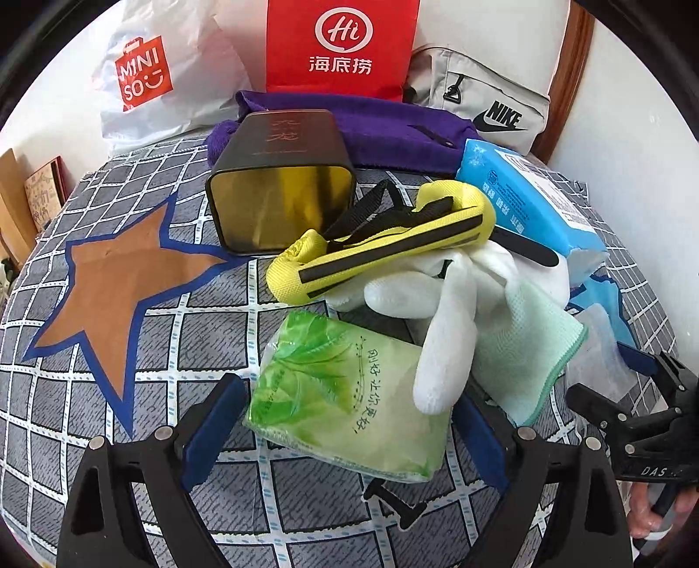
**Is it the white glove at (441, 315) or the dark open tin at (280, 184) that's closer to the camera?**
the white glove

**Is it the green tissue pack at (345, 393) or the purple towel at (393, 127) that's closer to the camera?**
the green tissue pack

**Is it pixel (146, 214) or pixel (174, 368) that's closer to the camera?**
pixel (174, 368)

